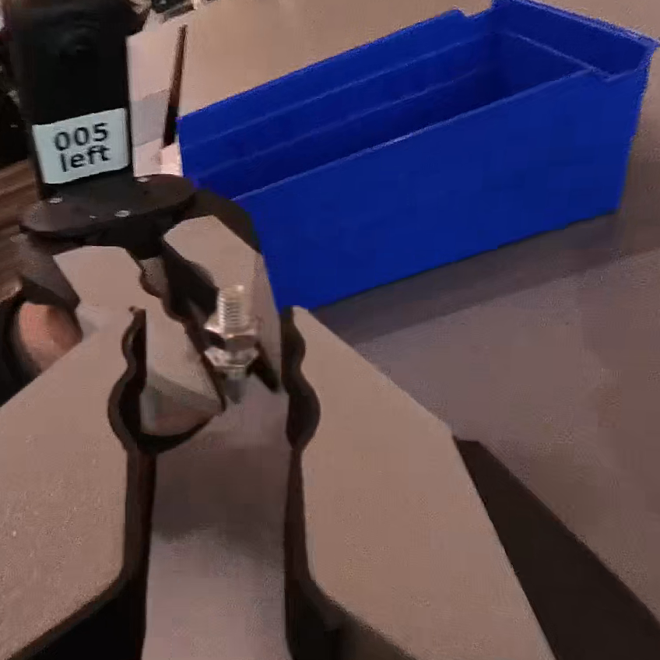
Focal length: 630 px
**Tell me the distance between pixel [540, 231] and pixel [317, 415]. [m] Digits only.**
0.384

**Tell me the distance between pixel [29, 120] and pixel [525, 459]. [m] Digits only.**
0.266

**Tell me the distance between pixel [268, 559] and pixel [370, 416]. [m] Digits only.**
0.219

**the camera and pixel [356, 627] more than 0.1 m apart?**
No

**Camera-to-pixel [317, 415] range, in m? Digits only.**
0.100

